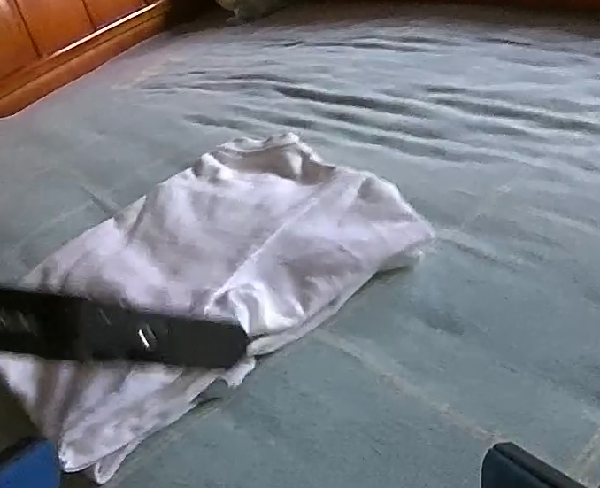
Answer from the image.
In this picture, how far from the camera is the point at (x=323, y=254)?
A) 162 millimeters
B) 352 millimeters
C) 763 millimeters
B) 352 millimeters
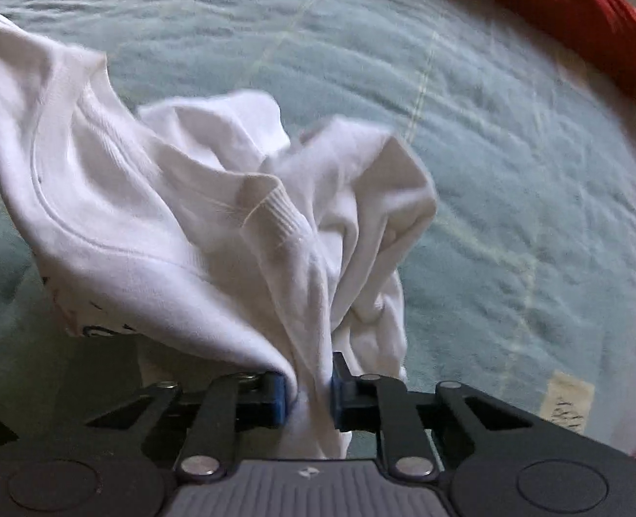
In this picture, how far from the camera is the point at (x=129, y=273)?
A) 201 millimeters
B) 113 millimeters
B) 113 millimeters
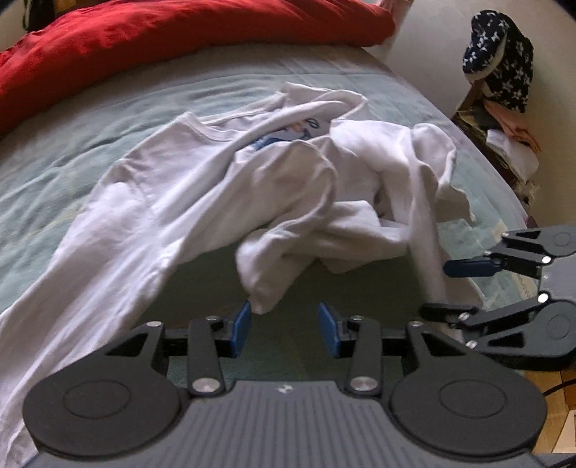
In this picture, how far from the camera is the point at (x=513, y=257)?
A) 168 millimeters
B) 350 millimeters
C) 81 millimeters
A) 168 millimeters
